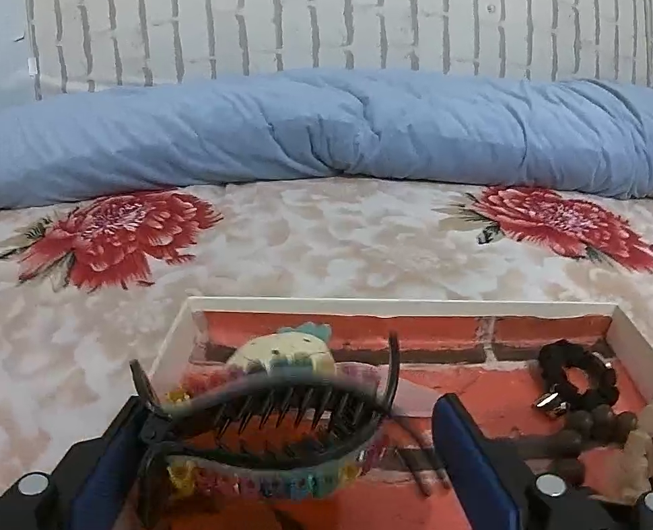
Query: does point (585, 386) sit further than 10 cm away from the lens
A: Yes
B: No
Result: A: Yes
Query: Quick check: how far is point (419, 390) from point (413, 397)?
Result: 0.7 cm.
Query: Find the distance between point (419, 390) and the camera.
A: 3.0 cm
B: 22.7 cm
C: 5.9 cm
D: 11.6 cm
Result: B: 22.7 cm
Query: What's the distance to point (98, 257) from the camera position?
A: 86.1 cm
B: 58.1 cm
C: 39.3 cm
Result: C: 39.3 cm
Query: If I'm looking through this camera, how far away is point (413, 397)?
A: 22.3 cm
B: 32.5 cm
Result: A: 22.3 cm
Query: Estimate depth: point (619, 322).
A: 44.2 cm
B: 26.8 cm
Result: B: 26.8 cm
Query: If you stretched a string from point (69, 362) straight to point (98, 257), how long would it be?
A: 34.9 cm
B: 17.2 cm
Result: B: 17.2 cm
